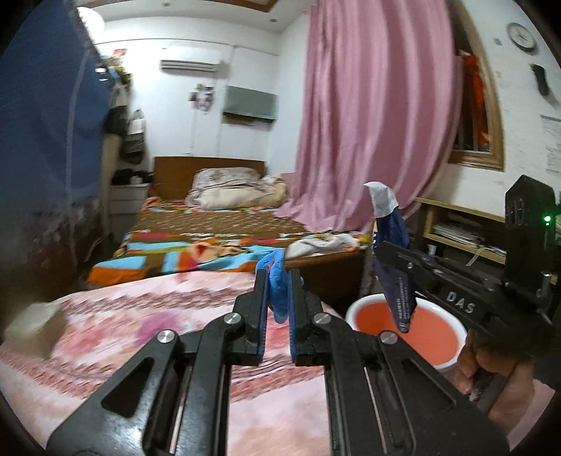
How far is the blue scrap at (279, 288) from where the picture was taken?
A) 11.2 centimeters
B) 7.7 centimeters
A
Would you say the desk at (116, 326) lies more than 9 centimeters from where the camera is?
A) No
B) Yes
B
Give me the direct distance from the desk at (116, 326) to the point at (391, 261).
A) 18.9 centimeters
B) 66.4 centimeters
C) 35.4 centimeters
C
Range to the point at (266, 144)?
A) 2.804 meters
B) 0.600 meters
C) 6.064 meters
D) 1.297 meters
A
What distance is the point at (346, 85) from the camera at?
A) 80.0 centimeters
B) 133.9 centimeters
B
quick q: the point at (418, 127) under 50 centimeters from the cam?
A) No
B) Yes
A
